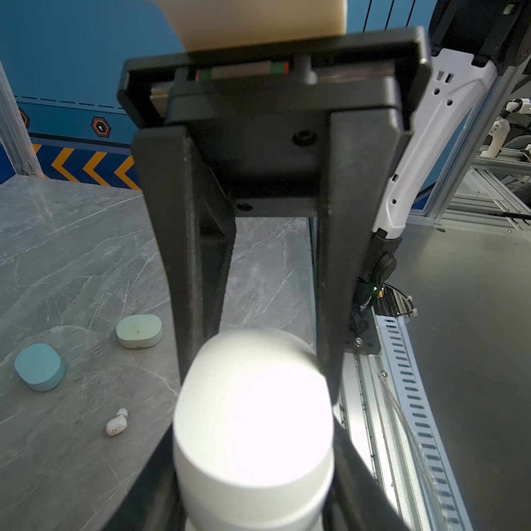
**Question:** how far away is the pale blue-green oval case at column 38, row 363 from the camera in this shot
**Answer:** 14.2in.

